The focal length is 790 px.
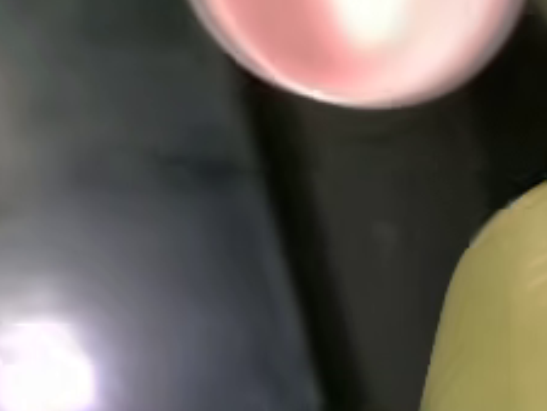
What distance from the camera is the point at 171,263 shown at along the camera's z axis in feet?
0.864

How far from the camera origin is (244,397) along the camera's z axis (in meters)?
0.270

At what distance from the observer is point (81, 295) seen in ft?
0.860

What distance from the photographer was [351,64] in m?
0.189

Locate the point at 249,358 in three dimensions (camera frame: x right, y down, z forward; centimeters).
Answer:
(-0.7, 5.2, 26.9)

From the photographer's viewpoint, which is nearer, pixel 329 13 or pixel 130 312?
pixel 329 13

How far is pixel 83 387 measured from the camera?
0.265m

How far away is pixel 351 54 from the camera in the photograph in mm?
191

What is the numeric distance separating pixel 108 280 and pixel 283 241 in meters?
0.058

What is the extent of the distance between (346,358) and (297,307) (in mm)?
25

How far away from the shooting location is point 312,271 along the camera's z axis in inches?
10.54

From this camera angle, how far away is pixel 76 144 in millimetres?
257

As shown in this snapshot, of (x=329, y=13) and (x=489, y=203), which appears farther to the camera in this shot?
(x=489, y=203)

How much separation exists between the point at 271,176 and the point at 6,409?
0.113m

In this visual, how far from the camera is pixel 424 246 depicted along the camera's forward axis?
26.8 cm

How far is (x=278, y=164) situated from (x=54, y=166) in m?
0.070

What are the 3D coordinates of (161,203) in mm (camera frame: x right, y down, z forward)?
(-35, -1, 261)

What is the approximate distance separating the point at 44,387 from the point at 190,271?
6.0 centimetres

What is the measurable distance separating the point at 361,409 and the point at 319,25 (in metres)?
0.142

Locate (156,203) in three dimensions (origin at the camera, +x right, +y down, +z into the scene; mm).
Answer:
(-36, -1, 261)
